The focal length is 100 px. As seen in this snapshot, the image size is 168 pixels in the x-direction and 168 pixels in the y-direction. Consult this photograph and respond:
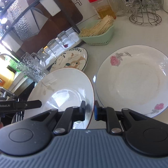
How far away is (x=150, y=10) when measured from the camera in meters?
0.29

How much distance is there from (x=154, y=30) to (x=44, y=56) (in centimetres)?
53.8

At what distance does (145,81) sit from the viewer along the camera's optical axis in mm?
201

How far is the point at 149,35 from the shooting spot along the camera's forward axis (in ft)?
0.85

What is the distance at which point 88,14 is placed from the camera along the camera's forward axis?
1.476ft

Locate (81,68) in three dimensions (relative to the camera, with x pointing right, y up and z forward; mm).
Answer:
(-9, 56, 337)

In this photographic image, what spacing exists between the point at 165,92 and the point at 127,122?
16.2cm

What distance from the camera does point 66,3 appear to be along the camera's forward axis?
329 millimetres

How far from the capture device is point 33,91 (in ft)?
0.68

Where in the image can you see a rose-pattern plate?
[136,81]

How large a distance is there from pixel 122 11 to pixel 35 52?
0.52m

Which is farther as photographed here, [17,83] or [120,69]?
[17,83]

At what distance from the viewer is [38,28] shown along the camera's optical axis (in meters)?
0.32

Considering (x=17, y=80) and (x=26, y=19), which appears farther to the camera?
(x=17, y=80)

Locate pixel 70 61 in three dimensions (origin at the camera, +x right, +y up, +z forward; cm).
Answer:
(-5.6, 9.5, 39.0)

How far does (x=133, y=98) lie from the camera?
7.87 inches

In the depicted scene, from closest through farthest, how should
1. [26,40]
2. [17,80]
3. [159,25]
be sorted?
[159,25] → [26,40] → [17,80]

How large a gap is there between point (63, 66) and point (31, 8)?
0.942 ft
